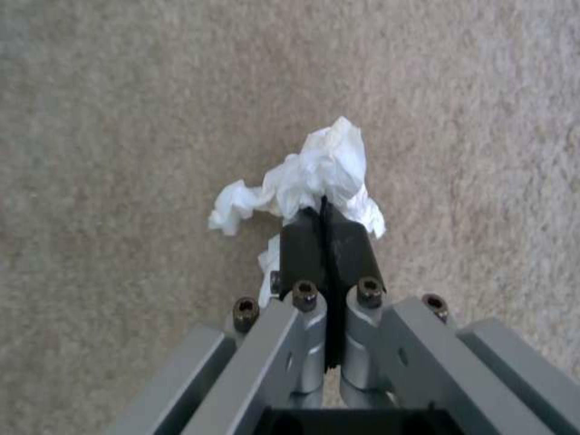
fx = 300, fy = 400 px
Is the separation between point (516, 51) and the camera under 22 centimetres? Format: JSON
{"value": true}

